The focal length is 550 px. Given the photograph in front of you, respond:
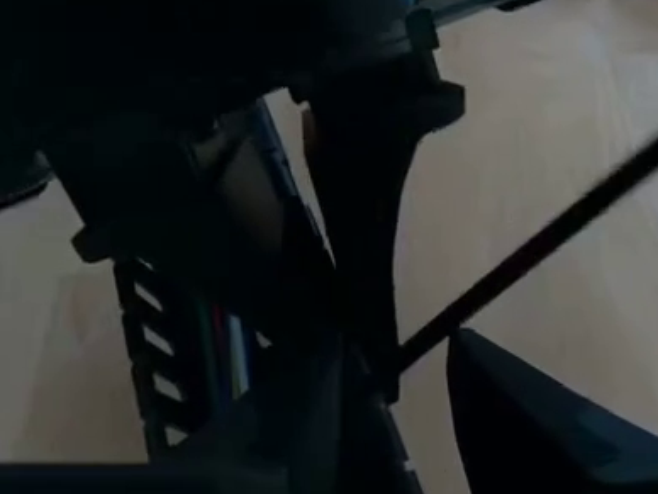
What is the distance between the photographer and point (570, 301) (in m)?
0.21

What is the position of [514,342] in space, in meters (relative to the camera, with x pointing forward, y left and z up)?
(0.202, -0.069, -0.035)

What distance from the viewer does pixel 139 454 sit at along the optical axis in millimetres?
181

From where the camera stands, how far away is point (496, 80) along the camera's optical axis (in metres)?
0.28

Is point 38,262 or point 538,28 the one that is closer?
point 38,262

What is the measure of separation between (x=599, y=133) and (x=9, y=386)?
27.3 cm

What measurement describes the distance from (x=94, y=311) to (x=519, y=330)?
0.16 m

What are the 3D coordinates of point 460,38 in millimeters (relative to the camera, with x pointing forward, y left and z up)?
(303, -73, 115)

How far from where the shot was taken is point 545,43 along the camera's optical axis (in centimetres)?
30.0

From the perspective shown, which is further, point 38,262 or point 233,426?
point 38,262

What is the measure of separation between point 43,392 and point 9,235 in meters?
0.07

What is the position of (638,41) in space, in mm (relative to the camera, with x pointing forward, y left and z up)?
(302, -173, 114)

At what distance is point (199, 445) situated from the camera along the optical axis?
6.2 centimetres

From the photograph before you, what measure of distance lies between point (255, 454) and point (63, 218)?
0.21m

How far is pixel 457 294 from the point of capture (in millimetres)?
214

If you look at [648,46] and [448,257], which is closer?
[448,257]

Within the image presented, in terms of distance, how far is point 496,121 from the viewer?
267mm

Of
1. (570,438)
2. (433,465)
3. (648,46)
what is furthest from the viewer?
(648,46)

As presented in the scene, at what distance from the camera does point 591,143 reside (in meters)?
0.26

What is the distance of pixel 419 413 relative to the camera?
0.19m

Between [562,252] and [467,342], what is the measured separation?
14.9cm

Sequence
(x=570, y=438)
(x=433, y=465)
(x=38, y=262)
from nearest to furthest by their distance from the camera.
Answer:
1. (x=570, y=438)
2. (x=433, y=465)
3. (x=38, y=262)
